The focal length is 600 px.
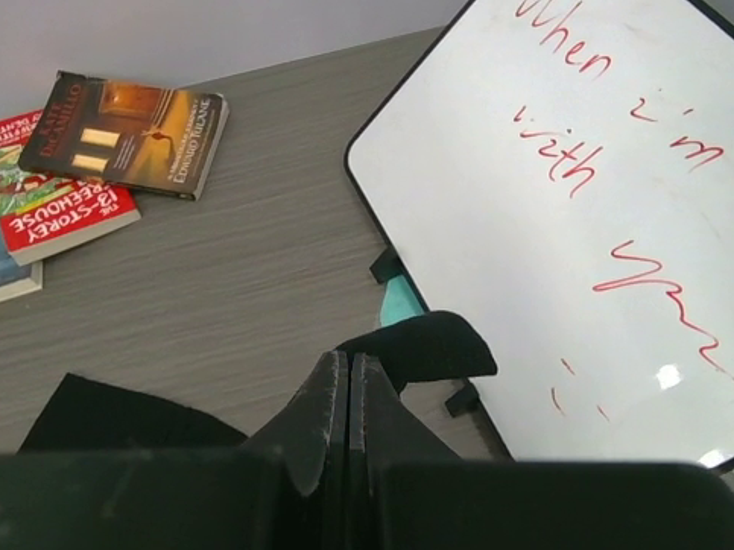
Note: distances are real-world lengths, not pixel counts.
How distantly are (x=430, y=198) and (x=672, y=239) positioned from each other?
0.667ft

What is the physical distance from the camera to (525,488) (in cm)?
3.3

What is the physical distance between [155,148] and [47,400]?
282 mm

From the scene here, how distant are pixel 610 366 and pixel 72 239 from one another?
0.519 metres

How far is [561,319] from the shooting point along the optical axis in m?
0.432

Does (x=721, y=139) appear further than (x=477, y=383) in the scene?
No

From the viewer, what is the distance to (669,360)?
38.1 cm

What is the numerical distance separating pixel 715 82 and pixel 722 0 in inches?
6.46

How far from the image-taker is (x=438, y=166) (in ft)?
1.721

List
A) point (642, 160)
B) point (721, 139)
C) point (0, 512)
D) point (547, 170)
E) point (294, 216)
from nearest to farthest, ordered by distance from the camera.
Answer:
point (0, 512)
point (721, 139)
point (642, 160)
point (547, 170)
point (294, 216)

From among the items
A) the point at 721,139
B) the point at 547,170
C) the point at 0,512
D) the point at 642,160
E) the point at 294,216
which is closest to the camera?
the point at 0,512

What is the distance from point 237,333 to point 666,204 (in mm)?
372

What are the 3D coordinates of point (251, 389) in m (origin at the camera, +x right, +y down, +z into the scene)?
(-0.103, 0.103, 0.527)

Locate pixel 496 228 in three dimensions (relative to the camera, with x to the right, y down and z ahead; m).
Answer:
(0.103, -0.037, 0.478)

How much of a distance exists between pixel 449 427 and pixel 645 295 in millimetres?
189

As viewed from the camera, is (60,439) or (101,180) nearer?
(60,439)

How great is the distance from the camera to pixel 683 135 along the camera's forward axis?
39.4cm

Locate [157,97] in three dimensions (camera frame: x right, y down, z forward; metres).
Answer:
(-0.236, -0.199, 0.672)

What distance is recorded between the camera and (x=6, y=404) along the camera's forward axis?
0.549m

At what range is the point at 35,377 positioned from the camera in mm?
559

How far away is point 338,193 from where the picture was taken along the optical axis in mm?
620

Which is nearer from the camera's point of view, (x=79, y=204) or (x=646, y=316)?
(x=646, y=316)

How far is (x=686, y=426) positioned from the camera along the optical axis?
14.54 inches
